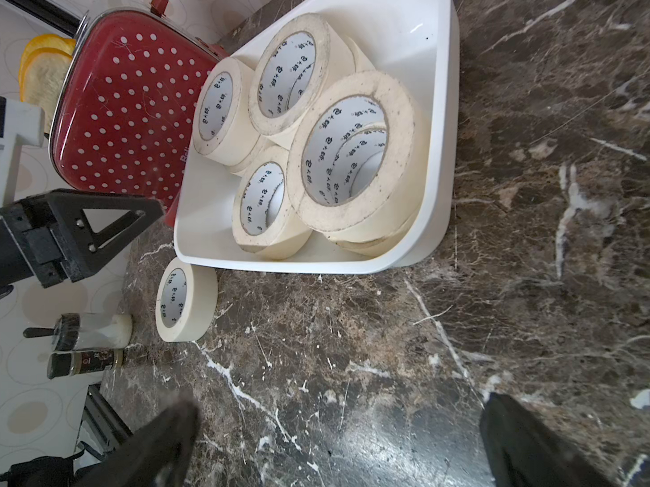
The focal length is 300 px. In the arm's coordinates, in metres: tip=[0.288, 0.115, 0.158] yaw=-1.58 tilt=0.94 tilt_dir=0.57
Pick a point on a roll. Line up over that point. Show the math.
Roll: pixel (283, 83)
Spot straight below the gripper: (473, 370)
Error right in the image: about -0.152 m
Error up in the image: about 0.266 m
Image right, in the arm's axes = (cos(yaw), sin(yaw)) = (cos(-1.58), sin(-1.58)) = (-0.009, -1.000)
Image up, in the arm's axes = (-sin(yaw), cos(yaw)) = (1.000, -0.009)
Move = error right * image right + error up * image up = -0.152 * (-0.009, -1.000) + 0.266 * (1.000, -0.009) = (0.267, 0.150) m
Target = tip + move = (0.288, 0.115) + (0.267, 0.150) = (0.555, 0.265) m
Distance to move = sqrt(0.267^2 + 0.150^2) = 0.306 m
Lined up already (within 0.02 m)? 0.306 >= 0.02, so no
